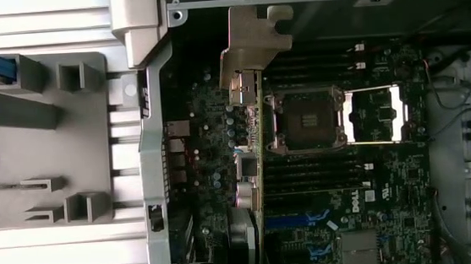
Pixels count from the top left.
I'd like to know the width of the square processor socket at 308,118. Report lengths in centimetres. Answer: 8.2 centimetres
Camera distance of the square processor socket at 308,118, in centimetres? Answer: 38.8 centimetres
